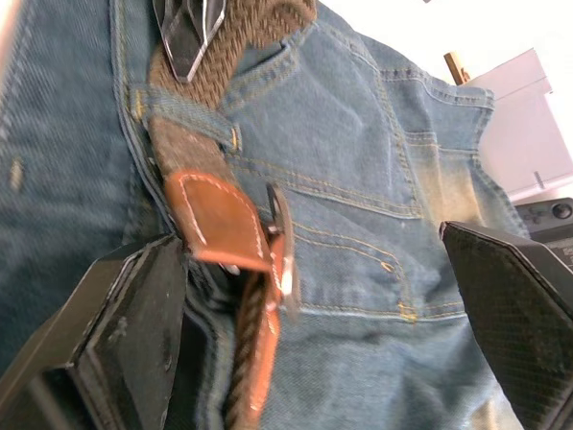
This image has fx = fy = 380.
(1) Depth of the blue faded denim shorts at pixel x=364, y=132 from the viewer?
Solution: Depth: 28.1 cm.
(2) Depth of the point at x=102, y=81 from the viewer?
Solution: Depth: 12.1 cm.
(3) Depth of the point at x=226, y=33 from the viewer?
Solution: Depth: 15.3 cm.
